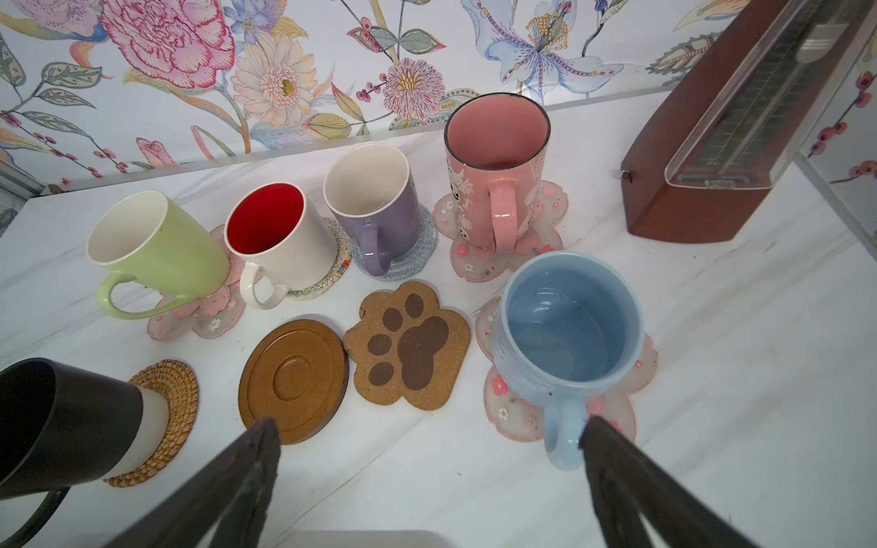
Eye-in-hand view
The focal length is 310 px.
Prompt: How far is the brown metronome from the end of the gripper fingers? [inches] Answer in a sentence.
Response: It's 12.1 inches.

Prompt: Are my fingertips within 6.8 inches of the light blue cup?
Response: No.

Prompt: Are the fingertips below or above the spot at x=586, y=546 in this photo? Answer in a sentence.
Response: The fingertips appear above the spot at x=586, y=546 in the photo.

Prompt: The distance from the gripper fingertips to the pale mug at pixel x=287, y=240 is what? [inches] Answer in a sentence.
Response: The pale mug at pixel x=287, y=240 is 9.3 inches away.

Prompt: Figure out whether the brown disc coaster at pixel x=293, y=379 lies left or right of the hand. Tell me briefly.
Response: Confirmed: left.

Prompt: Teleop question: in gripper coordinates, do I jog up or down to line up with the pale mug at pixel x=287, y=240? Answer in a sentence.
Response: In the tool frame, pointing straight at the pale mug at pixel x=287, y=240 requires the gripper to move down.

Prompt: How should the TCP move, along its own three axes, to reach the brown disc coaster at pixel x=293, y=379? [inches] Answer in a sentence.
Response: Move 5.0 inches left, 5.8 inches down and 6.3 inches forward.

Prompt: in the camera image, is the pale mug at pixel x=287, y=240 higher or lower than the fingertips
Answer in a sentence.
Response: The pale mug at pixel x=287, y=240 is higher in the camera image.

